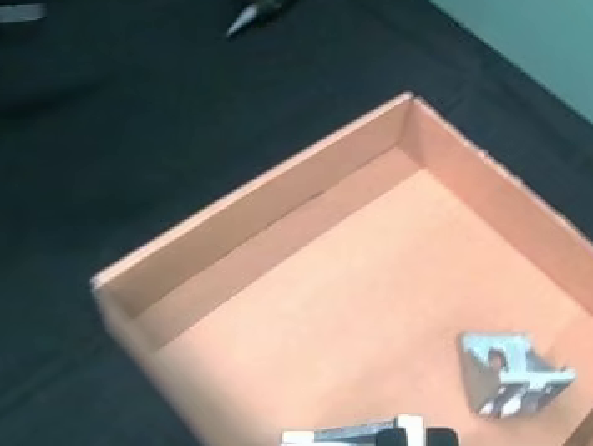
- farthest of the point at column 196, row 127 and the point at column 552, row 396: point at column 196, row 127
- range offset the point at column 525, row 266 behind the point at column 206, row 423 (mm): 81
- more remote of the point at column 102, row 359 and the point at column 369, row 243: point at column 369, row 243
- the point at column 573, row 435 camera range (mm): 303
